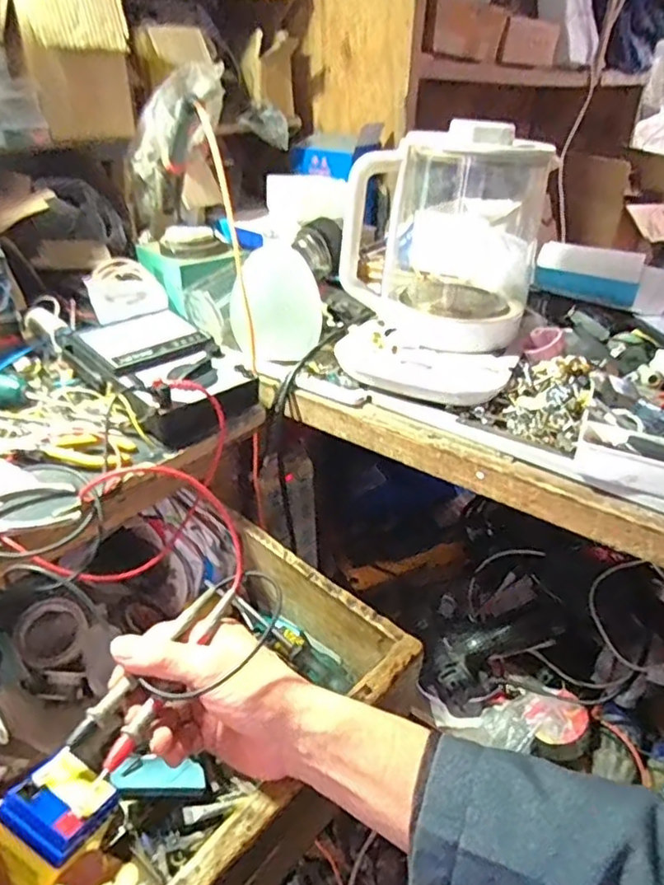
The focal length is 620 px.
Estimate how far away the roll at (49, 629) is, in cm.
55.4
